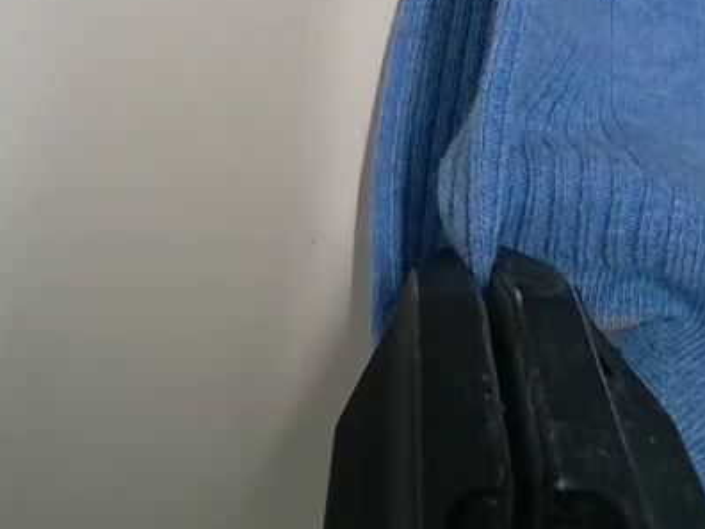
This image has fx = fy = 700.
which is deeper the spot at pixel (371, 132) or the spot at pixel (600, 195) the spot at pixel (371, 132)
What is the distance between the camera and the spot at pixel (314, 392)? 10.6 centimetres
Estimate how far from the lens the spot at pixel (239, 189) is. 11.3 centimetres
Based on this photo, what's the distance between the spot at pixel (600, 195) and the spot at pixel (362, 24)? 5.5 centimetres
